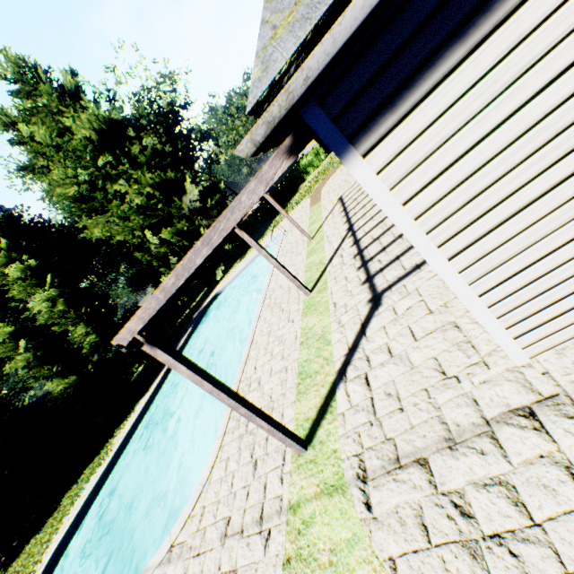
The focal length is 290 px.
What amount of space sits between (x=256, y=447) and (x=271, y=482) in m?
0.96

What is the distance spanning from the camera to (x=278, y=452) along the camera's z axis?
16.0ft

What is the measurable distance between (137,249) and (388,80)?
31.0 m

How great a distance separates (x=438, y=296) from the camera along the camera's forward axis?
14.9 feet

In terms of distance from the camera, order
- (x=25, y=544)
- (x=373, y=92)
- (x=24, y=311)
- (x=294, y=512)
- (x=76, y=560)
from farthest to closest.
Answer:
(x=24, y=311)
(x=25, y=544)
(x=76, y=560)
(x=294, y=512)
(x=373, y=92)

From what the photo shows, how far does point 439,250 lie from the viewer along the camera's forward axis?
2.47 metres

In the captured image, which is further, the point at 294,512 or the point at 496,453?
the point at 294,512

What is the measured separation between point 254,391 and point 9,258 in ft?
89.2

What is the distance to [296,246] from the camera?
14219 millimetres

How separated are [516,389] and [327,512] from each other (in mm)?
2552

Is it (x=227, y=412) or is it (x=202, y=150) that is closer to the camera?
(x=227, y=412)

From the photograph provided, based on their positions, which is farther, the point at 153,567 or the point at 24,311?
the point at 24,311

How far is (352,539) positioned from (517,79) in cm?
429

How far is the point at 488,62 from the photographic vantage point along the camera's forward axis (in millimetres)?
1849

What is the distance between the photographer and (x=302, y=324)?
25.0ft

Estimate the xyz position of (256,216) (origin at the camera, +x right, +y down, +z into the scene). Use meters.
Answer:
(-3.84, -8.74, 35.62)

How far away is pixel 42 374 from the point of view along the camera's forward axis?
20.7 metres

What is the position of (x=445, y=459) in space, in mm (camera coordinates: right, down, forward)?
(1602, 1747, 2904)

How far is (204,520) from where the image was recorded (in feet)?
16.8

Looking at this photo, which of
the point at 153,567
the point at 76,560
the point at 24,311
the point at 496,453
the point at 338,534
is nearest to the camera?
the point at 496,453

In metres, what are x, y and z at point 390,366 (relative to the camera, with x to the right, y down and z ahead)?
(1.55, 1.19, 4.29)

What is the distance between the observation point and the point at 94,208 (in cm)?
2756

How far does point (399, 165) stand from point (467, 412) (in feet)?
8.65
